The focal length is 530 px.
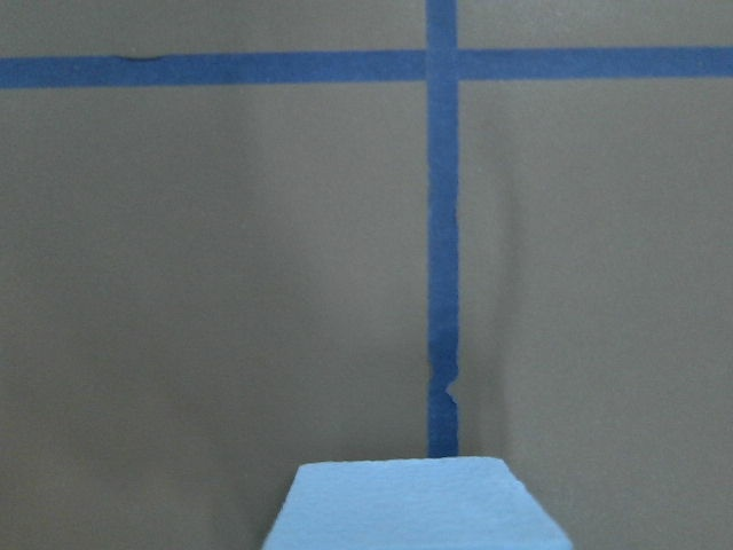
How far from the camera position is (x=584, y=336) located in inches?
6.82

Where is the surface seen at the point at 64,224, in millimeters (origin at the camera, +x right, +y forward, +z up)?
(-99, 173, 17)

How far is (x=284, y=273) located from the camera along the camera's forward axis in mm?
173

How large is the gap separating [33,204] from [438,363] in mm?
142

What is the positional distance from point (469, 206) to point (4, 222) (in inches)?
5.99

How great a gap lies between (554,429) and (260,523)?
102mm

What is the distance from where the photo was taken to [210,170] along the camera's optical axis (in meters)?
0.172

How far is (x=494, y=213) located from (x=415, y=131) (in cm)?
3.7

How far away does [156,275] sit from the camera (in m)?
0.174

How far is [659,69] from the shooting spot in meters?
0.171

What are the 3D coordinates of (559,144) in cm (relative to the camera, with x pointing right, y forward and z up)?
(6.2, 17.1, 4.3)

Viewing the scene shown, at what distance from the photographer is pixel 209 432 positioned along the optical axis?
0.175 meters

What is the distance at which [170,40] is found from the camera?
0.172 metres

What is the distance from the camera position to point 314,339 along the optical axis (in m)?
0.174

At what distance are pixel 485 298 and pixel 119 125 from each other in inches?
5.17

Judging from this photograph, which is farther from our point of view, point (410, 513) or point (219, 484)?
point (219, 484)

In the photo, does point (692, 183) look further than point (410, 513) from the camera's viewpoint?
Yes

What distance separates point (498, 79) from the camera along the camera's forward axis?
0.171 meters

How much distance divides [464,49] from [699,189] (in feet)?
0.290

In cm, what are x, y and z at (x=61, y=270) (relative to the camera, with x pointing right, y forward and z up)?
(-10.0, 17.4, 0.2)

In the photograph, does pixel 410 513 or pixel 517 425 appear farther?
pixel 517 425
